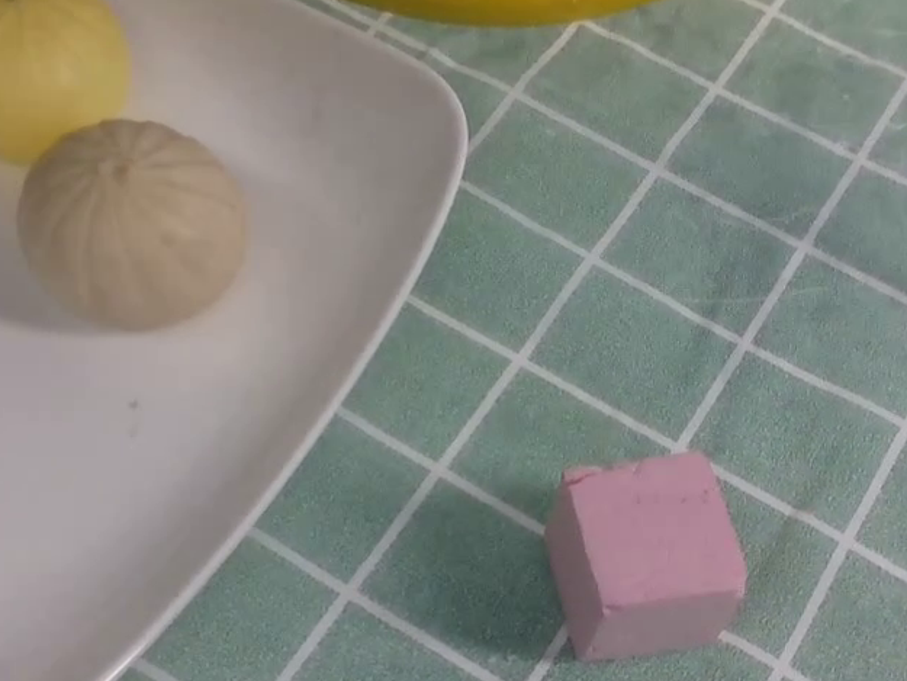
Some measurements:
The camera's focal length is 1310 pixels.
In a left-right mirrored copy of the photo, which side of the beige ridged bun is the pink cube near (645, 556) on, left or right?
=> Left
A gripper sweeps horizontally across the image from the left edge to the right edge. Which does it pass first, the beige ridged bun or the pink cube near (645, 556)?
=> The beige ridged bun
